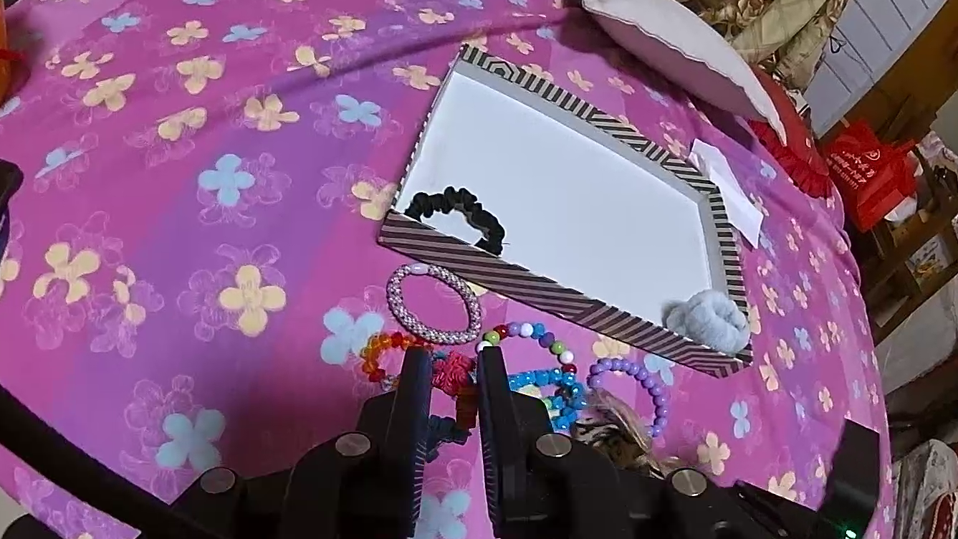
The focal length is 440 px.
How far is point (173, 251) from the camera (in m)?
0.228
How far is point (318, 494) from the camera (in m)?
0.062
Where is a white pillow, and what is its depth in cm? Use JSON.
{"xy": [660, 32], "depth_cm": 51.5}
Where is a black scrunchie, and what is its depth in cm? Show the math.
Pixel: (453, 201)
Endpoints: (416, 193), (504, 232)
Apparent size = √((504 − 416)² + (232 − 193)²) = 96 px
Physical size ≈ 6.8 cm
Depth = focal length × physical size / apparent size = 440 × 6.8 / 96 = 31.2 cm
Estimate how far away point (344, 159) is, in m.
0.313
